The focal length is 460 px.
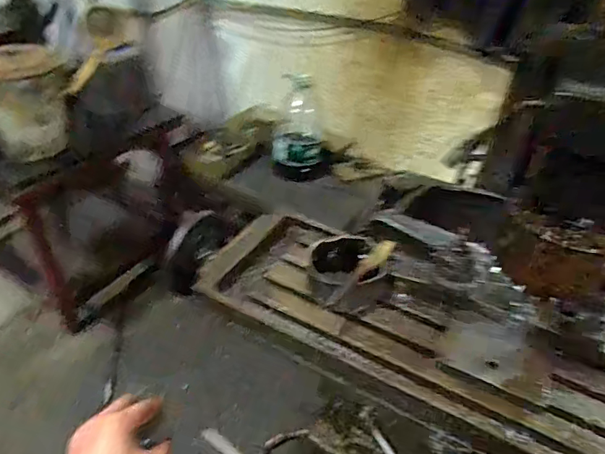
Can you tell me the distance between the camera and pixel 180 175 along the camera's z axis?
72.35 inches

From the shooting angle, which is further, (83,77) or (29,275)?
(29,275)

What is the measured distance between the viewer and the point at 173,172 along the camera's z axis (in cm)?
180.2

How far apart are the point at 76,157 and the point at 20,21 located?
1.920 feet

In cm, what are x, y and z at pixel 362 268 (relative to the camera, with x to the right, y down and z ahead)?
(8.4, 5.8, 64.2)

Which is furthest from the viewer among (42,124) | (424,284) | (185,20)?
(185,20)

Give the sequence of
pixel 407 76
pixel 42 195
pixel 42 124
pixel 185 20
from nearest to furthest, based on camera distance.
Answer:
pixel 42 124
pixel 42 195
pixel 407 76
pixel 185 20

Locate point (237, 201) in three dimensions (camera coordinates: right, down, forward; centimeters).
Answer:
(-26.2, -10.3, 183.5)

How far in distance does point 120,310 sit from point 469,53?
1.59 m

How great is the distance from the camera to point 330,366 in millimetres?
599

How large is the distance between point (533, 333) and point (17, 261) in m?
1.69

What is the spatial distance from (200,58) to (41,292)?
48.79 inches

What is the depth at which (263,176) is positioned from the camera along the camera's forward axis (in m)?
1.81

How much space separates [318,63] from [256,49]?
0.33 meters

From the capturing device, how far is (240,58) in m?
2.06

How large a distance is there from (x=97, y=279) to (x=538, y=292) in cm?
159.7

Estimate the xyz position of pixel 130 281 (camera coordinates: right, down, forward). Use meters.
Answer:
(-0.684, 0.218, 1.823)

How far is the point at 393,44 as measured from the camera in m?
1.65

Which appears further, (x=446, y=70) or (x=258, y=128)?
(x=258, y=128)

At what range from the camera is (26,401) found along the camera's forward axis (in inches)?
64.97

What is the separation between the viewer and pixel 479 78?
60.17 inches

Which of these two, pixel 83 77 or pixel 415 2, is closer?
pixel 83 77

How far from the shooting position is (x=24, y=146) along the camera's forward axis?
51.32 inches
